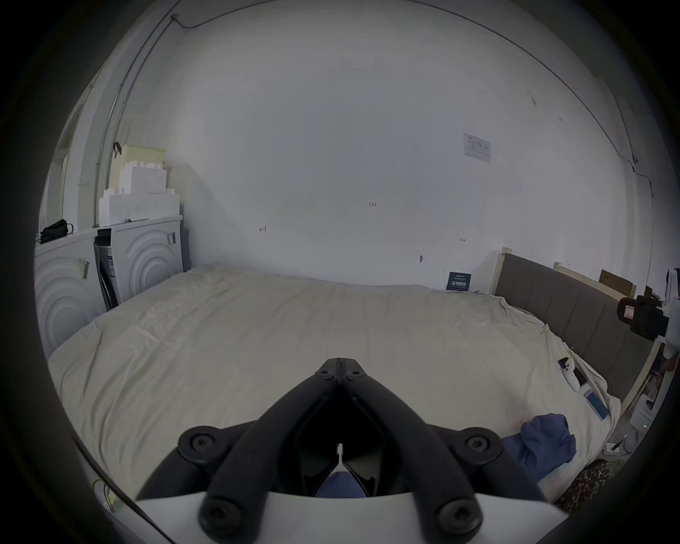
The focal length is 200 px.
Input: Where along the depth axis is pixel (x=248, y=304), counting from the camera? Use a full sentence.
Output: From the lens, pixel (x=248, y=304) is about 74.7 cm away.
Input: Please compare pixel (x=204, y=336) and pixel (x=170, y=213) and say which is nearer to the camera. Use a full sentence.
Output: Of pixel (x=204, y=336) and pixel (x=170, y=213), nearest the camera position is pixel (x=204, y=336).
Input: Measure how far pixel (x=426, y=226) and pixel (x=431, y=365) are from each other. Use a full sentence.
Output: The distance of pixel (x=426, y=226) from pixel (x=431, y=365) is about 85.6 cm.
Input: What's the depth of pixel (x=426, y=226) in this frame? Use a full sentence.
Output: In this image, the depth of pixel (x=426, y=226) is roughly 111.1 cm.
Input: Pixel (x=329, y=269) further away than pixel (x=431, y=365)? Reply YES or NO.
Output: YES
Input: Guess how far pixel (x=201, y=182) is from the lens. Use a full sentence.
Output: From where the picture was taken, pixel (x=201, y=182) is about 107.9 cm away.
